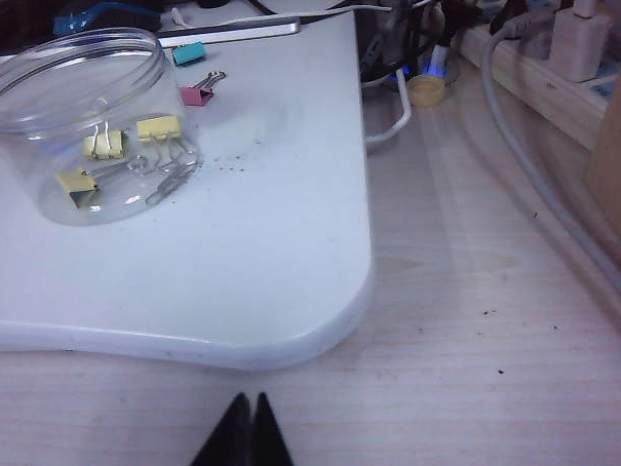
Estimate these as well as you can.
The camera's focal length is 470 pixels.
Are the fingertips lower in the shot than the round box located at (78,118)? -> Yes.
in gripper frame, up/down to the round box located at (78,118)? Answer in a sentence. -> Jog 0.5 centimetres up.
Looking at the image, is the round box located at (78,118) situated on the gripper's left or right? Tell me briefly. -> Left, no doubt.
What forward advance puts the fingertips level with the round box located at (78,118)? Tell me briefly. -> Something like 15.2 centimetres.
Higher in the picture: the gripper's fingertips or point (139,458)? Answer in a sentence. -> In the picture, the gripper's fingertips appear higher than point (139,458).
